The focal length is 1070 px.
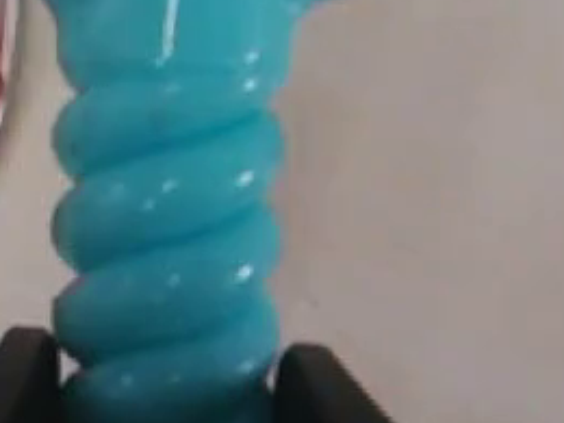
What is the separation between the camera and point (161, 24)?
0.345 feet

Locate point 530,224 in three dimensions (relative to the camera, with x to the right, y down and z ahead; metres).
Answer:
(0.079, 0.004, 0.360)

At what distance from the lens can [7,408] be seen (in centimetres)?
9.4

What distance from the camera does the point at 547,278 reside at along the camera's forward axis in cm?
36.0

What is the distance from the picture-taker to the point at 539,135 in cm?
36.4

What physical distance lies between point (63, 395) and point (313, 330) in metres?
0.230

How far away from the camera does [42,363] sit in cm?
10.5

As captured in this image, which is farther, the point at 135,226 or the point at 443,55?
the point at 443,55

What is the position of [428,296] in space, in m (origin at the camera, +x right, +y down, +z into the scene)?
(0.045, 0.026, 0.348)

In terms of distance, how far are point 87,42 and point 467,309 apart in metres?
0.260

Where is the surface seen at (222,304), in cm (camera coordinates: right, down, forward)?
(-0.6, 0.9, 10.6)

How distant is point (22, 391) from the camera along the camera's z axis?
0.098 metres

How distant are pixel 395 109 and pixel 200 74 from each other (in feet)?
0.816

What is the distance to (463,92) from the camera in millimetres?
357

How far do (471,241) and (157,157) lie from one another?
259 mm

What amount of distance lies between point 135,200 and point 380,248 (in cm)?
24.5

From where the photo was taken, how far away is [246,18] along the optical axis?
107 millimetres

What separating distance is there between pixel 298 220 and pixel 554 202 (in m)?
0.086

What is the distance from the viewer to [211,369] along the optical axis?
0.106m
